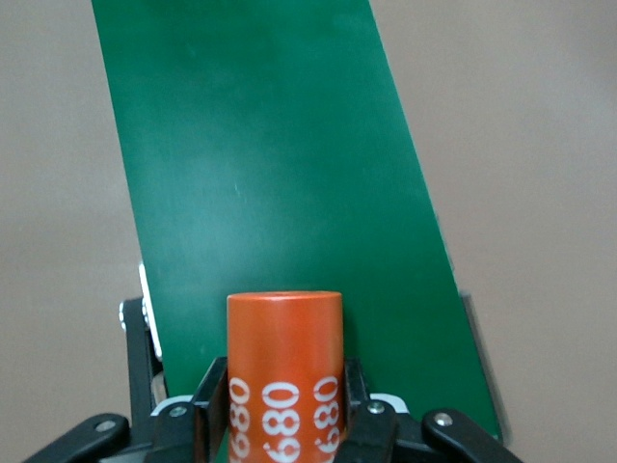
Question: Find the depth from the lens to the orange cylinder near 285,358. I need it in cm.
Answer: Around 12.5 centimeters.

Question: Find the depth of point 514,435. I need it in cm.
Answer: Around 24.9 centimeters.

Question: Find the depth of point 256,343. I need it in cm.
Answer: Around 12.7 centimeters.

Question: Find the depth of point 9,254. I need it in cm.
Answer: Around 24.3 centimeters.

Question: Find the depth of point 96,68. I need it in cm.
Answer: Around 26.9 centimeters.

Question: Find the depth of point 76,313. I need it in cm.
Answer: Around 24.1 centimeters.

